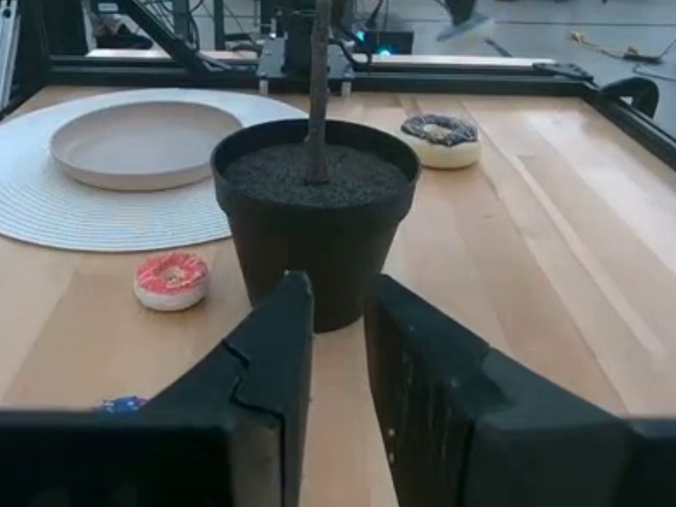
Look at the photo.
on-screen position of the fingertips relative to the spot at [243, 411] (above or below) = above
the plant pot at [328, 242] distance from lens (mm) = 291
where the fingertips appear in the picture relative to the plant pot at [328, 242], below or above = below
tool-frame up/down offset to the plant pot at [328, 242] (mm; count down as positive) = 59
